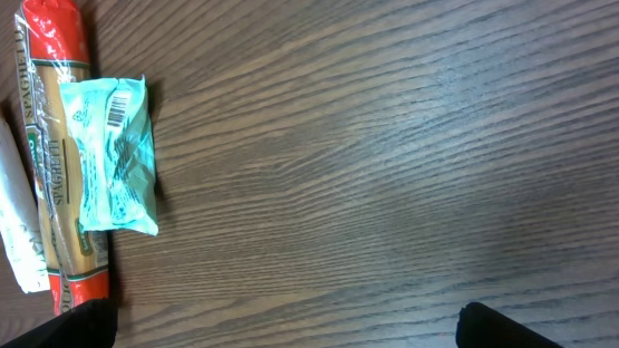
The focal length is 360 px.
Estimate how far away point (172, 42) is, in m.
0.278
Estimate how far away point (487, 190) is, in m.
0.192
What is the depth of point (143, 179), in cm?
28.8
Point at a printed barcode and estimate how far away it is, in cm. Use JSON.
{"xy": [119, 99], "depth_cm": 27.6}
